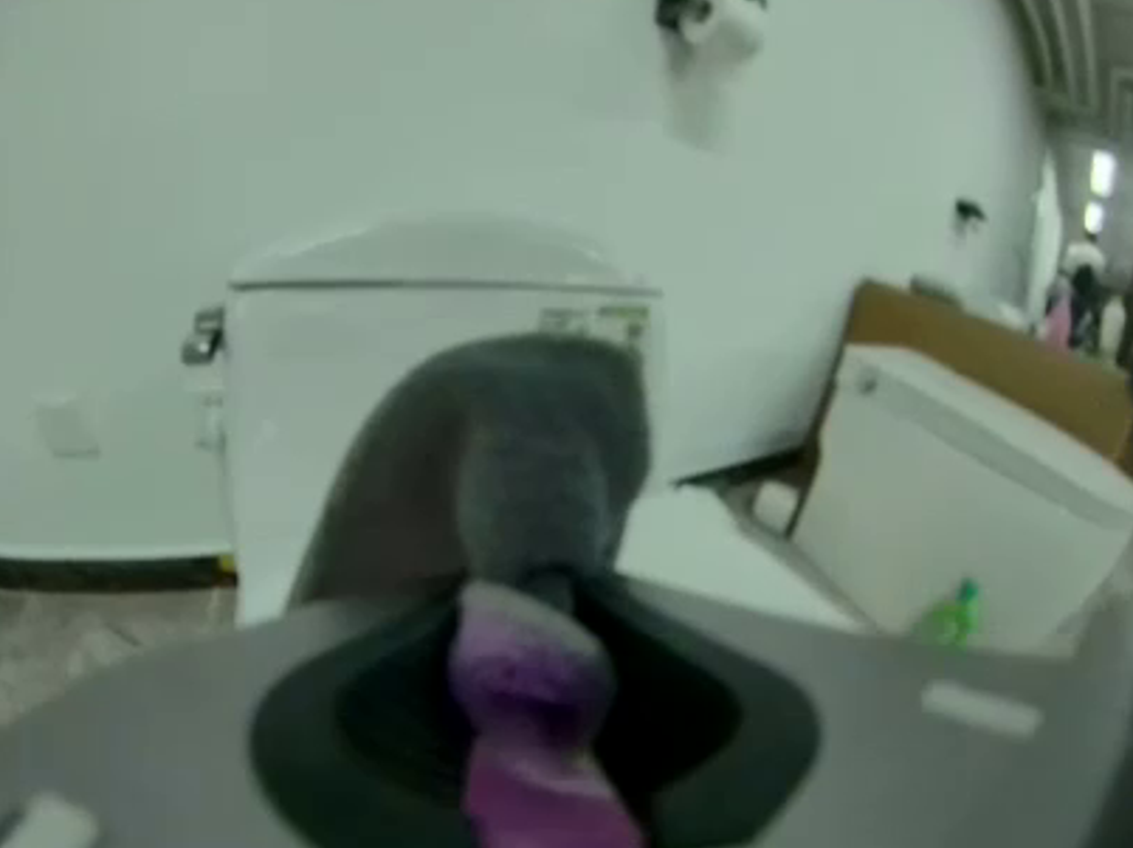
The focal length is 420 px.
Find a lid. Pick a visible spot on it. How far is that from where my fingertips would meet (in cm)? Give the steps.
Where the fingertips would meet: pixel (546, 559), depth ≈ 11.0 cm
Lid: pixel (443, 252), depth ≈ 30.1 cm
Ahead = object depth - fingertip depth = 30.1 - 11.0 = 19.1 cm
Right of the fingertips ≈ -6.1 cm
Down from the fingertips ≈ -13.6 cm
Straight-line distance = √(ahead² + right² + down²) = √(19.1² + (-6.1)² + (-13.6)²) = 24.2 cm
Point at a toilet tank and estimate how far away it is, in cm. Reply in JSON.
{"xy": [331, 319], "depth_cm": 27.5}
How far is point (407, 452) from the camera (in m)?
0.110
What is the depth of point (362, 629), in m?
0.072
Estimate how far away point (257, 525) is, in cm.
26.7
